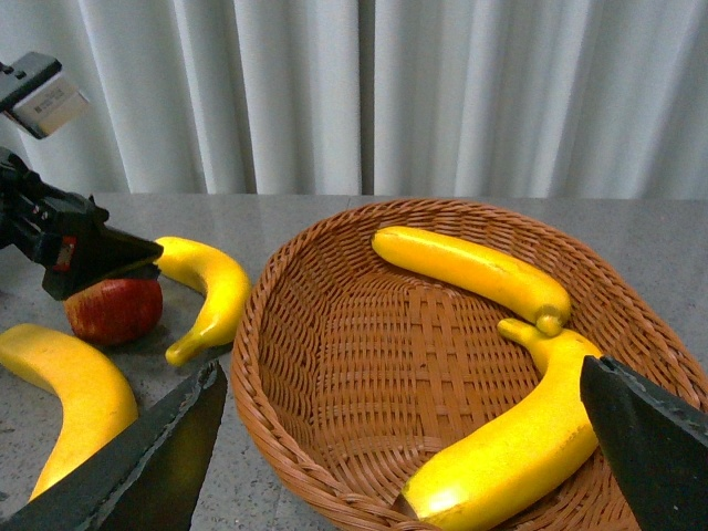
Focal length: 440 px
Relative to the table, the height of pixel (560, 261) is 51 millimeters.
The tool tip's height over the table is 157 millimeters.
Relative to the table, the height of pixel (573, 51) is 184 millimeters.
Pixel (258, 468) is 0 millimeters above the table.
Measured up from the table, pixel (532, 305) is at 41 millimeters.
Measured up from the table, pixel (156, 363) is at 0 millimeters.
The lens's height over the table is 228 millimeters.
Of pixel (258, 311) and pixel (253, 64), pixel (258, 311) is lower.
